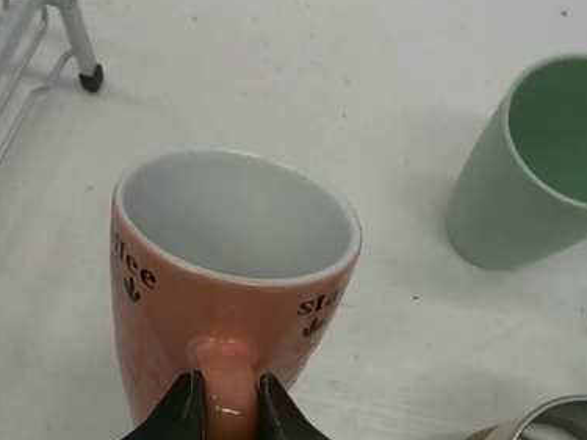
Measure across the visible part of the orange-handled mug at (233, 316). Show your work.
Real span ≈ 6.0 cm
Edge pixels: (111, 252), (309, 356)
Span in the image = √((309 − 111)² + (356 − 252)²) = 224 px
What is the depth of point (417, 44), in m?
0.399
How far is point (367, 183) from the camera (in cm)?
36.6
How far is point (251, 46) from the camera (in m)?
0.394
